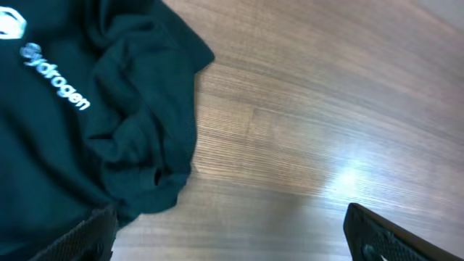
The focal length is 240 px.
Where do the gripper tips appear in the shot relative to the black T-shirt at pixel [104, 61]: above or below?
Below
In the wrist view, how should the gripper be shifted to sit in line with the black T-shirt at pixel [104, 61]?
Left: 0.114 metres, up: 0.036 metres
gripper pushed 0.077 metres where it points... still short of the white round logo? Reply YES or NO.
YES
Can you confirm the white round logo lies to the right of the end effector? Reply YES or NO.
NO
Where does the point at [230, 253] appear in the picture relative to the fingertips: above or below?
Below
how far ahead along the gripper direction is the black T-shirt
0.143 metres
